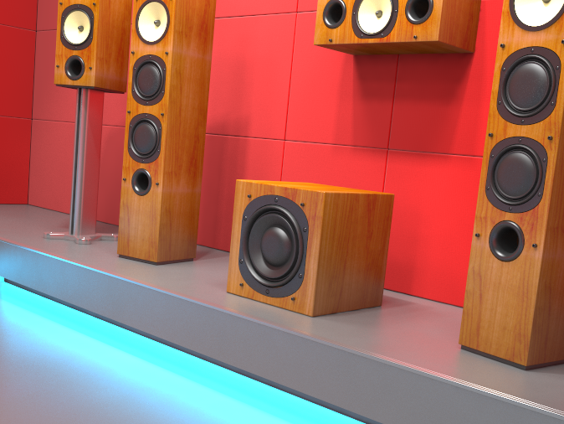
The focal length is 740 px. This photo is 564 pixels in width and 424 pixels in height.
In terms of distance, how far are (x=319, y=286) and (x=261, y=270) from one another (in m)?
0.22

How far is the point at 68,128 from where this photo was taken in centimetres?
408

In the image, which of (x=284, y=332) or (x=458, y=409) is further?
(x=284, y=332)

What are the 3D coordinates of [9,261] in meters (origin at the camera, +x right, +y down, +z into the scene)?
(-1.09, 0.20, 2.93)

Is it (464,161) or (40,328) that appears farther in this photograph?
(40,328)

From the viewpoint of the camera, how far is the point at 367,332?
200 cm

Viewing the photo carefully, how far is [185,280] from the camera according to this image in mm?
2488

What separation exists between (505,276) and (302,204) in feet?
1.98

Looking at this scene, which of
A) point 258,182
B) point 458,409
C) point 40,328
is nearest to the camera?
point 458,409

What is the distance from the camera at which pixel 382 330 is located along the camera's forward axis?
80.1 inches

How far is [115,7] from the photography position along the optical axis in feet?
10.1

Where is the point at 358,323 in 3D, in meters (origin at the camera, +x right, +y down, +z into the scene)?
(0.22, 0.32, 2.10)

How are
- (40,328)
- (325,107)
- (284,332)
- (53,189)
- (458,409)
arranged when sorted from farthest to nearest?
(53,189) > (325,107) > (40,328) > (284,332) > (458,409)

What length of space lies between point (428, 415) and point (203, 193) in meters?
1.89

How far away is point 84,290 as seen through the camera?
257cm

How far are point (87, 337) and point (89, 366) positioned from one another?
13.2 inches

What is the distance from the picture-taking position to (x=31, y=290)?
3.21 metres

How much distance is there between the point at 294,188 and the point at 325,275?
265 mm

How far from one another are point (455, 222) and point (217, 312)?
0.89 meters

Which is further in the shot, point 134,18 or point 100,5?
point 100,5

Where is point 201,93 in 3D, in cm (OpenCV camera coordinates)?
(-30, -44, 282)

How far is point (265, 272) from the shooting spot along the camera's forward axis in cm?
223

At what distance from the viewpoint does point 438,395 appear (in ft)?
5.36
